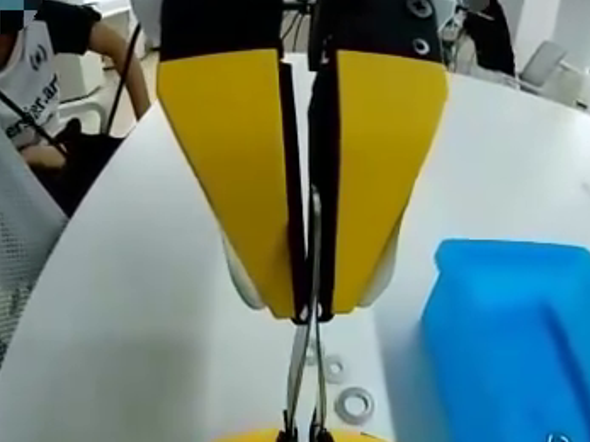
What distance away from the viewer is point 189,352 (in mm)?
171

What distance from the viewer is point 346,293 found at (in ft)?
0.200

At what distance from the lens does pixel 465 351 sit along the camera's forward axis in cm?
13.5

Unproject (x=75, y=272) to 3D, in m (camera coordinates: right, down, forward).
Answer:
(-0.149, 0.030, 0.209)

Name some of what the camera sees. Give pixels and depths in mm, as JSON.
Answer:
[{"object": "blue container", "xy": [492, 296], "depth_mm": 188}]

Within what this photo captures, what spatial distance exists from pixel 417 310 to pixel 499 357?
58mm

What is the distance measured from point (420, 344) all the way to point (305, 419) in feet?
0.253

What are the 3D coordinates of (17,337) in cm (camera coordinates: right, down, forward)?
(-17.3, 6.4, 16.4)

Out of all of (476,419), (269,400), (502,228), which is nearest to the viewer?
(476,419)

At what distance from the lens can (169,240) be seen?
238 millimetres

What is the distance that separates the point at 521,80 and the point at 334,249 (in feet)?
7.988

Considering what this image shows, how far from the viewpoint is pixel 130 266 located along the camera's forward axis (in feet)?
0.711

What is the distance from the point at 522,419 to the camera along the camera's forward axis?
139 mm

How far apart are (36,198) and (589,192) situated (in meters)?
0.589

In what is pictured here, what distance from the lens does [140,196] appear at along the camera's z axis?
0.912 feet

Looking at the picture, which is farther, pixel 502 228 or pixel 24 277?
pixel 502 228

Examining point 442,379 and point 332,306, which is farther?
point 442,379

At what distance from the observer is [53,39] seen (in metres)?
0.522
